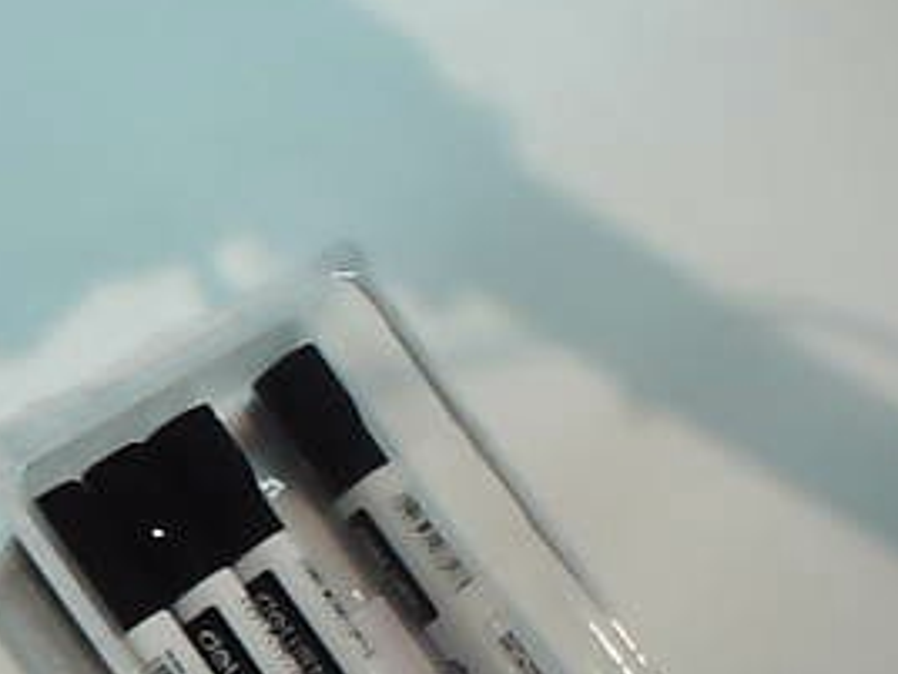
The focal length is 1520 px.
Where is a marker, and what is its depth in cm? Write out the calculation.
Location: (497, 668)
Edges: (448, 672), (515, 621)
Size in pixels = sqrt((515 - 448)^2 + (672 - 621)^2) = 84 px
Physical size: about 1.7 cm
Distance = focal length * physical size / size in pixels = 1520 * 1.7 / 84 = 30.8 cm
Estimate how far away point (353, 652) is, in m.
0.297
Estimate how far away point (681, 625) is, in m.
0.352
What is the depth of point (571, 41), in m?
0.414
